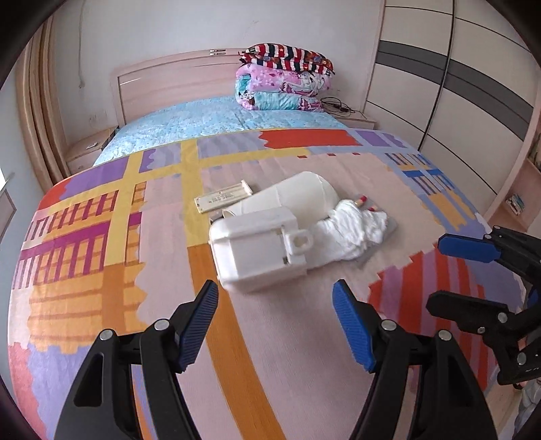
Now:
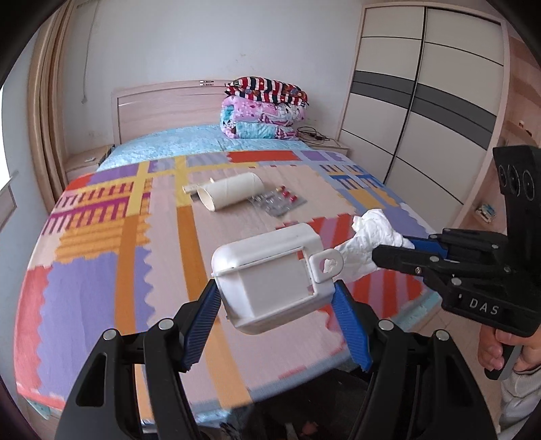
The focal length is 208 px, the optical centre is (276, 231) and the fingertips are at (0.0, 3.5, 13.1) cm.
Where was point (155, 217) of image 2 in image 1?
[151, 272]
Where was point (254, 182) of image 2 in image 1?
[324, 193]
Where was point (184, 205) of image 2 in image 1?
[201, 243]
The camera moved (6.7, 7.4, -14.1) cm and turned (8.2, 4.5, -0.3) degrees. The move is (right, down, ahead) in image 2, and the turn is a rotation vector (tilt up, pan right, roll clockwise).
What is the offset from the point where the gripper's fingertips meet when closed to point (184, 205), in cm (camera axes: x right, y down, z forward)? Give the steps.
In image 1: (201, 243)
Lens distortion: small
Without the rotation = (201, 243) rotated by (-8.2, -4.5, 0.3) degrees = (180, 274)
Parallax in y = 274 − 205 = 69 px
Pixels from centre = 274 − 231 = 43 px
Depth = (focal length × move down − pixels from centre × move ahead) / parallax = (208 × 7.4 − 43 × (-14.1)) / 69 = (1539.2 − (-606.3)) / 69 = 2145.5 / 69 = 31.1 cm
Right of the camera ≈ -14.8 cm
Down from the camera ≈ -4.2 cm
Offset = (right, down, depth) − fingertips = (-14.8, -4.2, 31.1) − (0.0, 3.5, 13.1) = (-14.8, -7.7, 18.0) cm
Between the fingers? no
